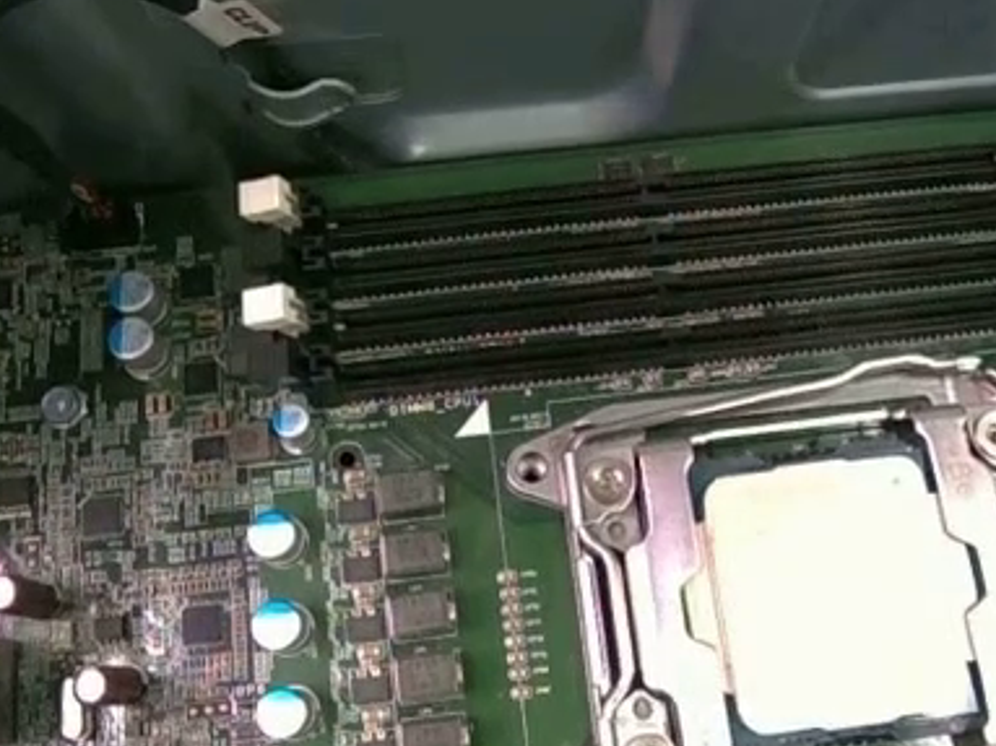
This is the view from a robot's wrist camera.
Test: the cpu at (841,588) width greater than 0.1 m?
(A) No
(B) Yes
A
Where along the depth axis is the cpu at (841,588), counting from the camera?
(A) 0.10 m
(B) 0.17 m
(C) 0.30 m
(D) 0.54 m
B
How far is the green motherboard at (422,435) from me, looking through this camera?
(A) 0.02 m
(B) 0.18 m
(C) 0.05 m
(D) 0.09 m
B
